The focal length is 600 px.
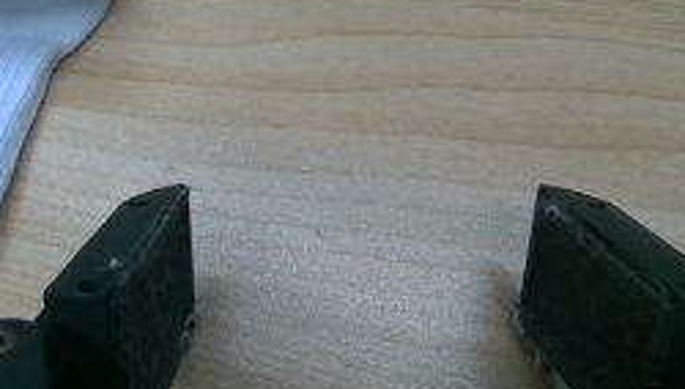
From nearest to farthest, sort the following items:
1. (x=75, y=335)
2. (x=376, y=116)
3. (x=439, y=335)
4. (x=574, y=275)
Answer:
(x=75, y=335) → (x=574, y=275) → (x=439, y=335) → (x=376, y=116)

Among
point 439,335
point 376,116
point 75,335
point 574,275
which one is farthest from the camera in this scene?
point 376,116

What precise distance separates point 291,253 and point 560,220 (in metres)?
0.047

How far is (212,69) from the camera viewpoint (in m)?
0.131

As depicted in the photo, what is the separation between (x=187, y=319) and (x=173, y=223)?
0.023 meters

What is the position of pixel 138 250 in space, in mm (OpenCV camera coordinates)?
(-24, 7, 69)

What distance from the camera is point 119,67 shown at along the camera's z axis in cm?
13.1

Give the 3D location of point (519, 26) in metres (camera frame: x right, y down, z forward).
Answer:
(0.041, -0.039, 0.141)

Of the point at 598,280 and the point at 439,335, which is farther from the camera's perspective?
the point at 439,335

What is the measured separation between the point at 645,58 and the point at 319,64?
2.88 inches

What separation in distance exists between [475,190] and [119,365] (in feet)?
0.252

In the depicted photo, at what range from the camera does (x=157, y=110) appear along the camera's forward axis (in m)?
0.125

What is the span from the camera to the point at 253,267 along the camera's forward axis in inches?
4.23

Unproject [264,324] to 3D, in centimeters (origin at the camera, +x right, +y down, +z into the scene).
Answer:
(-1.4, 2.2, 10.2)

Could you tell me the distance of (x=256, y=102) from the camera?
127 millimetres

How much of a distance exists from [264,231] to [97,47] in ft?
0.203

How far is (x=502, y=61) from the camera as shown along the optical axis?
13.5 centimetres

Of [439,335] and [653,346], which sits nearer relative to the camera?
[653,346]

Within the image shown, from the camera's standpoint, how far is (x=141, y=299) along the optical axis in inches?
2.65

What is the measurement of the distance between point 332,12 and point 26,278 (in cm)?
8.8

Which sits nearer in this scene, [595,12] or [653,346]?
[653,346]

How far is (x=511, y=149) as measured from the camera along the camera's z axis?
0.404ft

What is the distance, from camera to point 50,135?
4.75 inches
